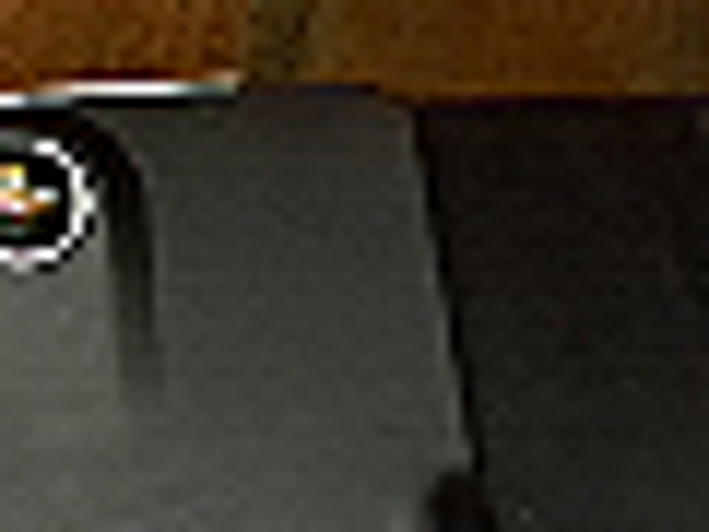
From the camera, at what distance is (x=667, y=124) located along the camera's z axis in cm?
54.7

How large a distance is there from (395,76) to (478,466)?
426 millimetres

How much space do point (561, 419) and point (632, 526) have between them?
5.5 cm

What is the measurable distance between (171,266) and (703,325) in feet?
0.819

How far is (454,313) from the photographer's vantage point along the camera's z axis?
47.8cm

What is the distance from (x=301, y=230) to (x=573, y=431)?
14.9 cm

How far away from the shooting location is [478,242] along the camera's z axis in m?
0.497

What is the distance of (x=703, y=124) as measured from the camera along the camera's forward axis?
54.9 cm

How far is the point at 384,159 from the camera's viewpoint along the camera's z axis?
0.477m

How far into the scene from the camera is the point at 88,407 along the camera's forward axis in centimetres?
42.5

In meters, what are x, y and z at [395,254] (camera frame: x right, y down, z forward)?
(0.018, -0.005, 0.462)

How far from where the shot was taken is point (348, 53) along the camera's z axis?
0.806 metres

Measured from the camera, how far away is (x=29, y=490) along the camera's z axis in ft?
1.354

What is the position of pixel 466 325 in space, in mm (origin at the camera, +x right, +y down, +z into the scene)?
(51, 27, 479)

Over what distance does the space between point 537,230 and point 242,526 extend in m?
0.197

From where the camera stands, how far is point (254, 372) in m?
0.438

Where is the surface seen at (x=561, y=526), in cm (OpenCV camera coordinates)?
(8.9, 11.2, 45.2)

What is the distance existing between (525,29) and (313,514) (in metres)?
0.530
